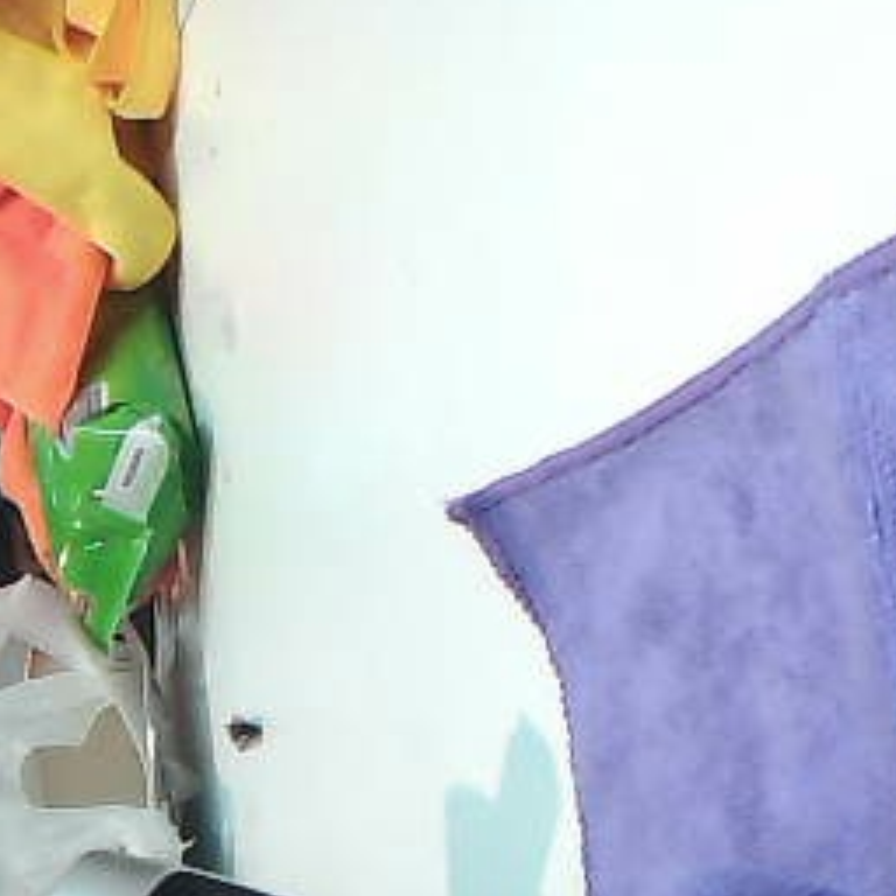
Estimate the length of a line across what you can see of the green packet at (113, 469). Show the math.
Real size ≈ 8.0 cm
Opposite edges: (43, 484), (197, 452)
Size in the image = √((197 − 43)² + (484 − 452)²) = 157 px
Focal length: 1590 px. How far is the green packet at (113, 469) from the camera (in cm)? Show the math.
Distance = focal length × real size ÷ size in the image = 1590 × 8.0 ÷ 157 = 81.0 cm
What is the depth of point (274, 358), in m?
0.604
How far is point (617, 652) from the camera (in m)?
0.332
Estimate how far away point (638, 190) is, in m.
0.308
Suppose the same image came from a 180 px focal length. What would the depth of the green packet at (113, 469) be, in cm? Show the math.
Distance = focal length × real size ÷ size in the image = 180 × 8.0 ÷ 157 = 9.2 cm
